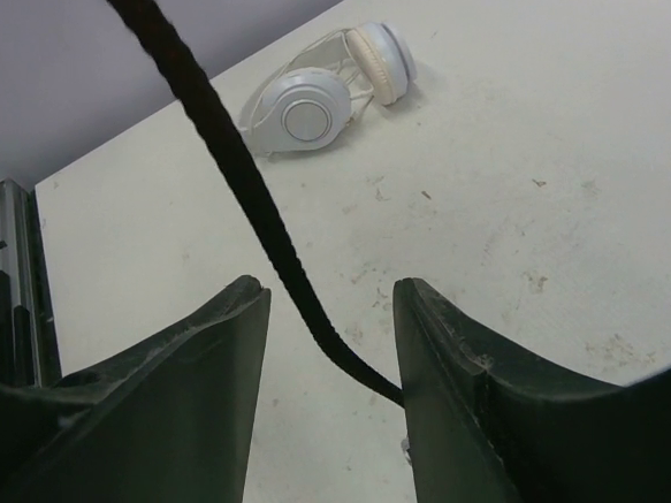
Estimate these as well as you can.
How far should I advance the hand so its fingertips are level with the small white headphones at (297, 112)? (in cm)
30.8 cm
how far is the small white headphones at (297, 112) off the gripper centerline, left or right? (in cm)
left 3.6 cm
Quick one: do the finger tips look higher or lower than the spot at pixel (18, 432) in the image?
higher
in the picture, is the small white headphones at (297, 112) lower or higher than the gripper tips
higher
